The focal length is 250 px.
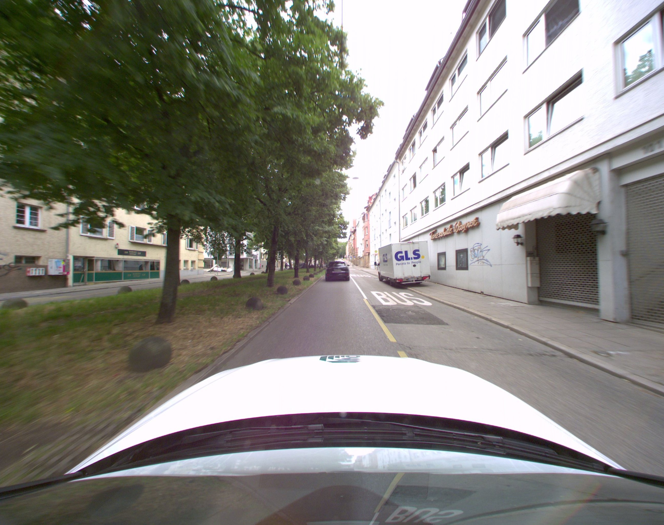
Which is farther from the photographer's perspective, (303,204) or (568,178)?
(303,204)

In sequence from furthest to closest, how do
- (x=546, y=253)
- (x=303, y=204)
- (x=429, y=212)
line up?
(x=429, y=212), (x=303, y=204), (x=546, y=253)

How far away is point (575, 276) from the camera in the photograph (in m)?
8.57

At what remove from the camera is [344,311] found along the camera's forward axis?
7861 mm

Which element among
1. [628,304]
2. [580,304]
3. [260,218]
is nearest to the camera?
[628,304]

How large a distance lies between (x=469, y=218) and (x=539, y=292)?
4.91 m

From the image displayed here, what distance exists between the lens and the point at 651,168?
5.33 metres

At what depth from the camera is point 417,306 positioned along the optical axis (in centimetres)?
897

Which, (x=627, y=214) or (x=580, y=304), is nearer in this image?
(x=627, y=214)

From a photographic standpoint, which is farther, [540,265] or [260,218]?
[260,218]

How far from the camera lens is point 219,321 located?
18.8ft

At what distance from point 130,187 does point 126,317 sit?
11.5 feet

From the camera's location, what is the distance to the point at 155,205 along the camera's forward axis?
4116mm

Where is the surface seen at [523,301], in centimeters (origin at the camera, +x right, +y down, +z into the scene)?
(656, 140, 872)

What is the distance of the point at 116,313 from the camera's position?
6.02 m

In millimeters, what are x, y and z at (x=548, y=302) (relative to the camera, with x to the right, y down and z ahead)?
(7015, 1364, 8240)

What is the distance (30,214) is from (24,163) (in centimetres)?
1994

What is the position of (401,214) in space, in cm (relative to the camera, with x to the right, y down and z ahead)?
(662, -473, 2544)

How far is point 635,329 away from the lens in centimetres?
535

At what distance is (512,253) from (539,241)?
888 mm

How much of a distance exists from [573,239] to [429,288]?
665cm

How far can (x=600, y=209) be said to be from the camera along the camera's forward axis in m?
6.14

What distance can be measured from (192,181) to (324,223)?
19029 mm
